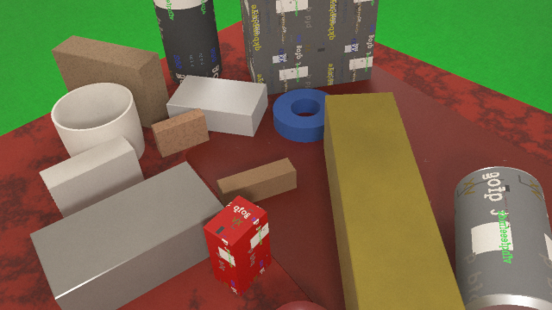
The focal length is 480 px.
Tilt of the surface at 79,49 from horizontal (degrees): 0
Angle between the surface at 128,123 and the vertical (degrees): 0
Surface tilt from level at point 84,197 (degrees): 90
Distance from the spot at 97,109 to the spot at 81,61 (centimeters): 5.3
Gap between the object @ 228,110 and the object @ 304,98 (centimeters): 1.3
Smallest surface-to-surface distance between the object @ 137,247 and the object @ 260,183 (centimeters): 1.3
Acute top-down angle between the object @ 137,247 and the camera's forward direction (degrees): 58
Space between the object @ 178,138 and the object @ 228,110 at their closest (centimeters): 0.3
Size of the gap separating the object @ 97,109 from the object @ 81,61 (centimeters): 0.9
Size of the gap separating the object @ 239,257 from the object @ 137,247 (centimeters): 1.2
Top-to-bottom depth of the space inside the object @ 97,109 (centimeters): 5.5
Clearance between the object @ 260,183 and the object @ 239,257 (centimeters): 4.3
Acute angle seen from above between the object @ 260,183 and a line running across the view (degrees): 23
